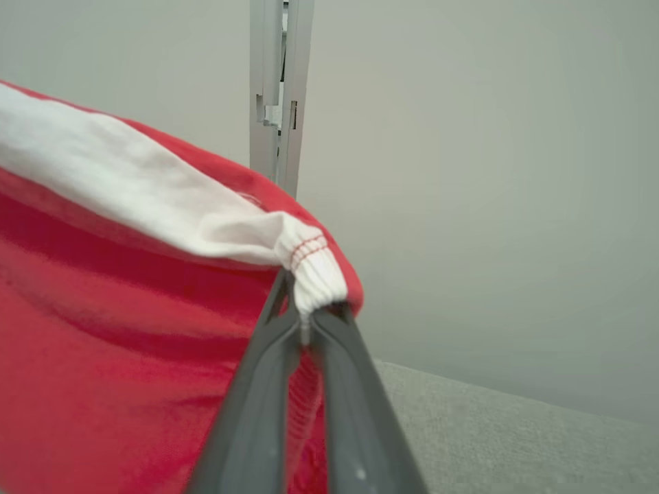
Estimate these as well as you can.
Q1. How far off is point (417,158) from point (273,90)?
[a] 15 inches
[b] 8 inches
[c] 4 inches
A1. [b]

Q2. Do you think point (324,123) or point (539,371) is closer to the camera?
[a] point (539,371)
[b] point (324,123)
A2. [b]

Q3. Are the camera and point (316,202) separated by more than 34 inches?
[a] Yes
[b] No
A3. [b]

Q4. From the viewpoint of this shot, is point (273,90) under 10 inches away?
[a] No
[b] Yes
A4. [a]

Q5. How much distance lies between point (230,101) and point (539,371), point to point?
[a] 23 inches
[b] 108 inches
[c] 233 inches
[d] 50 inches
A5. [a]

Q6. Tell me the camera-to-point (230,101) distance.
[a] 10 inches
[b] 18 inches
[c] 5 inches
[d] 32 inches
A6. [b]

